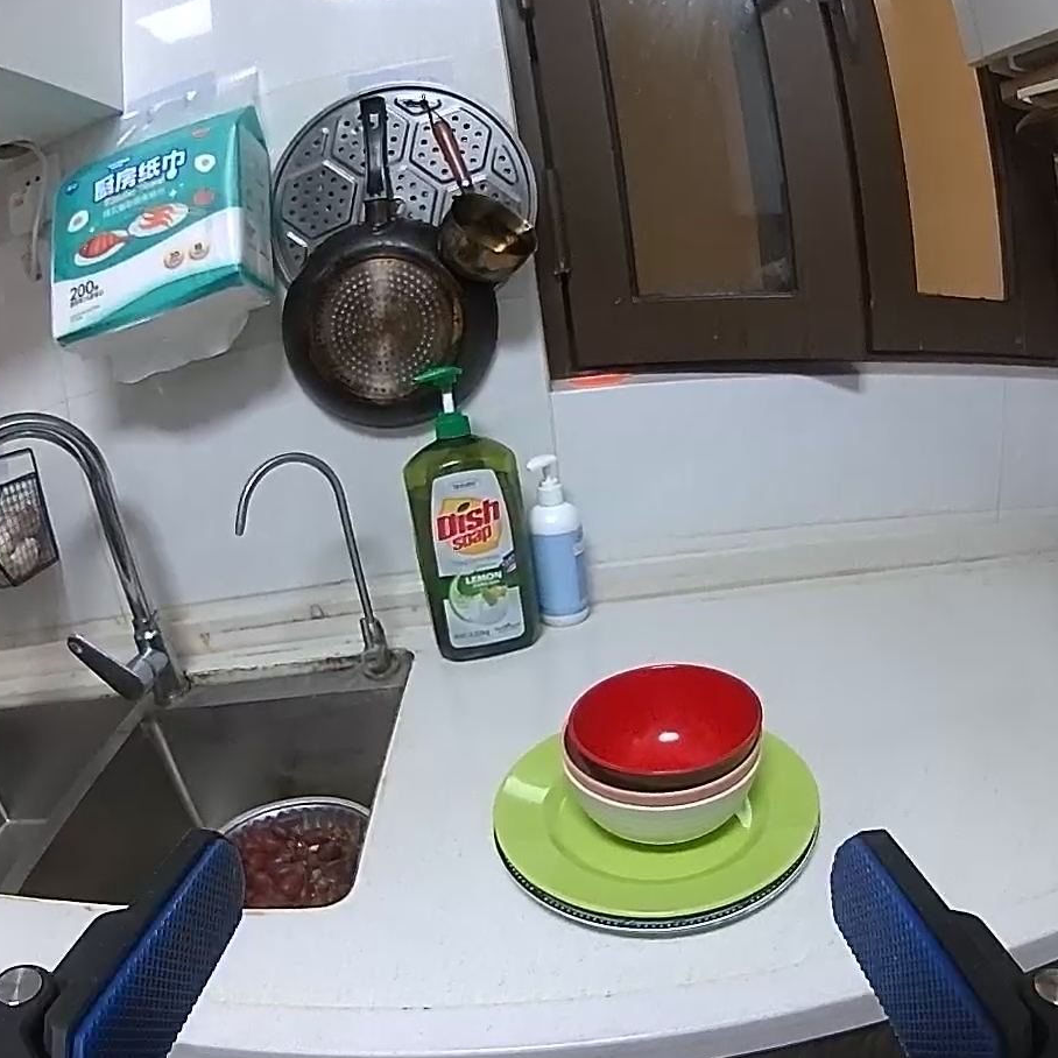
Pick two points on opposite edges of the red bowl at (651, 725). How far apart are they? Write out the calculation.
Actual size: about 12.3 cm
Opposite edges: (563, 733), (761, 722)
Size in pixels = sqrt((761 - 563)^2 + (733 - 722)^2) = 198 px
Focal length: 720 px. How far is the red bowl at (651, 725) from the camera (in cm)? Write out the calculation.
Depth = focal length * actual size / size in pixels = 720 * 12.3 / 198 = 44.7 cm
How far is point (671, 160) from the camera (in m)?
0.678
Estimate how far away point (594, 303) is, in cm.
74.9
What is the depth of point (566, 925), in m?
0.403
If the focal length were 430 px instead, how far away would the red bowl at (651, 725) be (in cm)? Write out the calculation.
Depth = focal length * actual size / size in pixels = 430 * 12.3 / 198 = 26.7 cm
